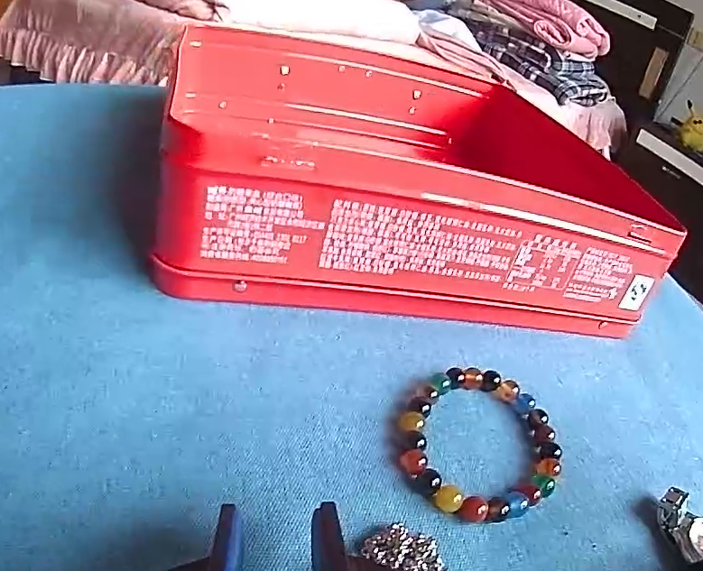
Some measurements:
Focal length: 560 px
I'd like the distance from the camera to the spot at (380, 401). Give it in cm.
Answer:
18.4 centimeters
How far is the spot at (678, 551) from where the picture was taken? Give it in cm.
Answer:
16.0 centimeters
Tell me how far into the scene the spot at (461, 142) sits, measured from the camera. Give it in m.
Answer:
0.436 meters
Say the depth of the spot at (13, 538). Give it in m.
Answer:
0.107 meters
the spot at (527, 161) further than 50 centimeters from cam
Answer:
No
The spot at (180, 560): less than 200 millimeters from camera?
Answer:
Yes
